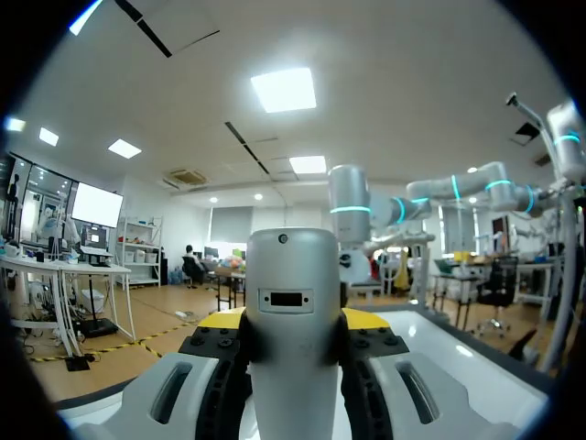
Point (221, 244) appears at a camera distance of 530 centimeters.
Point (250, 311) lies at roughly 9 centimeters from the camera.
Seen from the camera, point (410, 97) lies at a depth of 156 centimeters.
